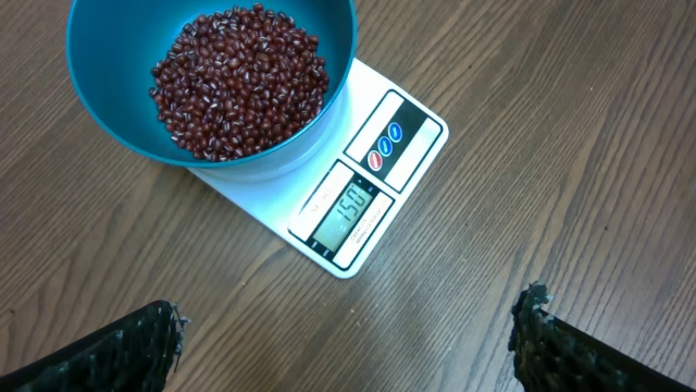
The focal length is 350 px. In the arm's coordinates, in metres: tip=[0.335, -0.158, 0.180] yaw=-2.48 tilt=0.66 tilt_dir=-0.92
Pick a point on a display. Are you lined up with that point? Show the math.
Display: pixel (344, 216)
Going straight down, the gripper lands at: (346, 288)
Offset right in the picture ≈ -0.002 m
Offset up in the picture ≈ 0.055 m
Picture right, in the arm's axes = (cos(yaw), sin(yaw)) = (cos(-2.48), sin(-2.48)) = (-0.789, -0.614)
Picture up, in the arm's axes = (-sin(yaw), cos(yaw)) = (0.614, -0.789)
Move = offset right · picture right + offset up · picture up = -0.002 · (-0.789, -0.614) + 0.055 · (0.614, -0.789) = (0.035, -0.042) m
New position = tip + move = (0.335, -0.158) + (0.035, -0.042) = (0.370, -0.200) m
Length of the move = √(0.035² + (-0.042)²) = 0.055 m
Lined up (within 0.02 m)? 0.055 ≥ 0.02, so no
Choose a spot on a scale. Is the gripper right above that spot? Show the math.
Scale: pixel (327, 190)
Going straight down, the gripper lands at: (346, 288)
Offset right in the picture ≈ -0.015 m
Offset up in the picture ≈ 0.074 m
Picture right, in the arm's axes = (cos(yaw), sin(yaw)) = (cos(-2.48), sin(-2.48)) = (-0.789, -0.614)
Picture up, in the arm's axes = (-sin(yaw), cos(yaw)) = (0.614, -0.789)
Move = offset right · picture right + offset up · picture up = -0.015 · (-0.789, -0.614) + 0.074 · (0.614, -0.789) = (0.057, -0.049) m
New position = tip + move = (0.335, -0.158) + (0.057, -0.049) = (0.392, -0.207) m
Length of the move = √(0.057² + (-0.049)²) = 0.075 m
Lined up (within 0.02 m)? 0.075 ≥ 0.02, so no
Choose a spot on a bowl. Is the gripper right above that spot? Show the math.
Bowl: pixel (122, 33)
Going straight down, the gripper lands at: (346, 288)
Offset right in the picture ≈ -0.149 m
Offset up in the picture ≈ 0.165 m
Picture right, in the arm's axes = (cos(yaw), sin(yaw)) = (cos(-2.48), sin(-2.48)) = (-0.789, -0.614)
Picture up, in the arm's axes = (-sin(yaw), cos(yaw)) = (0.614, -0.789)
Move = offset right · picture right + offset up · picture up = -0.149 · (-0.789, -0.614) + 0.165 · (0.614, -0.789) = (0.219, -0.039) m
New position = tip + move = (0.335, -0.158) + (0.219, -0.039) = (0.554, -0.197) m
Length of the move = √(0.219² + (-0.039)²) = 0.222 m
Lined up (within 0.02 m)? 0.222 ≥ 0.02, so no
